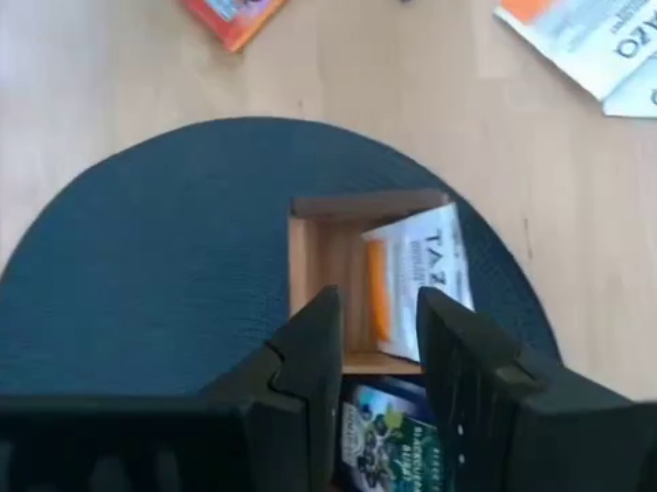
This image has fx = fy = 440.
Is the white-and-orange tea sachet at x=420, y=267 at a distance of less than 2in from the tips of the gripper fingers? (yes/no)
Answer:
No
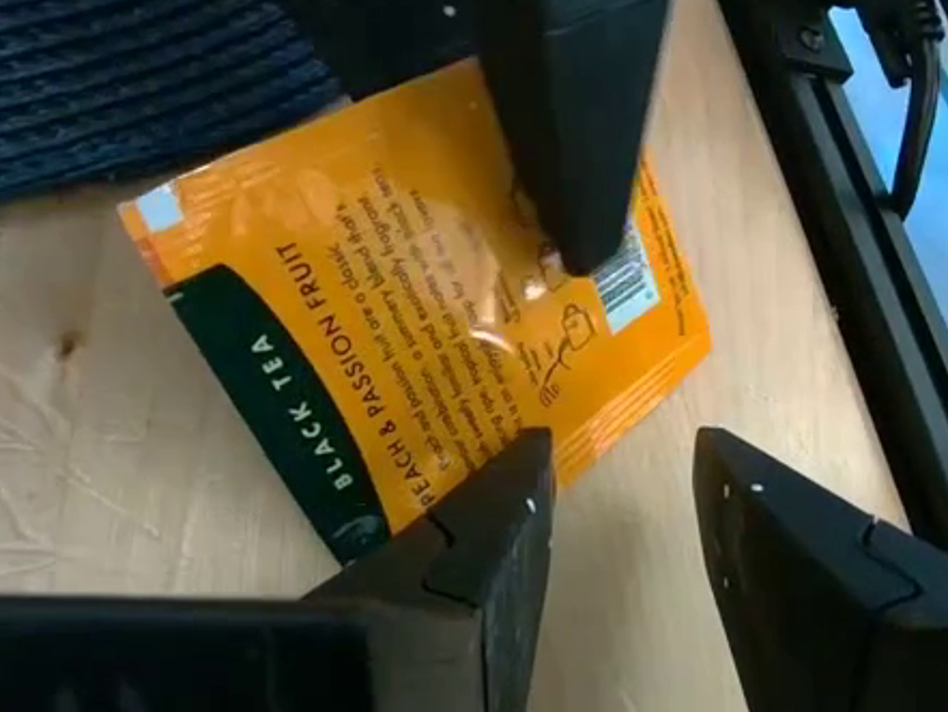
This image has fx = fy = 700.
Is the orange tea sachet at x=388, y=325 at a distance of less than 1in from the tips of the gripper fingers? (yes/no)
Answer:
No
